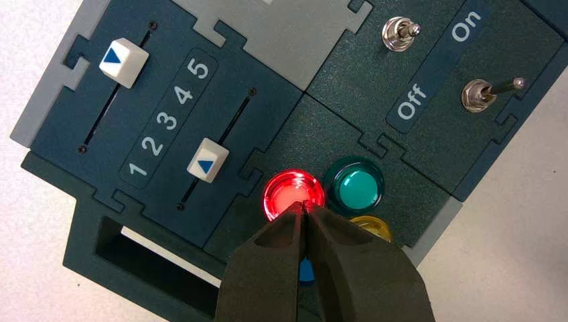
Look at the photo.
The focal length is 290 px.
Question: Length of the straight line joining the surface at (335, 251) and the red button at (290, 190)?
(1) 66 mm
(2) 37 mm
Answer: 1

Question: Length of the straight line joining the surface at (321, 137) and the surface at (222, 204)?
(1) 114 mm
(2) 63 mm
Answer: 2

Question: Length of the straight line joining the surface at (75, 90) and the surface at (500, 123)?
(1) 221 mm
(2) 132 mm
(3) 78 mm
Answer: 1

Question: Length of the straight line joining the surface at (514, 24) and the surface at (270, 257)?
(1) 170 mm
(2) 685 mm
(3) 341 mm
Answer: 1

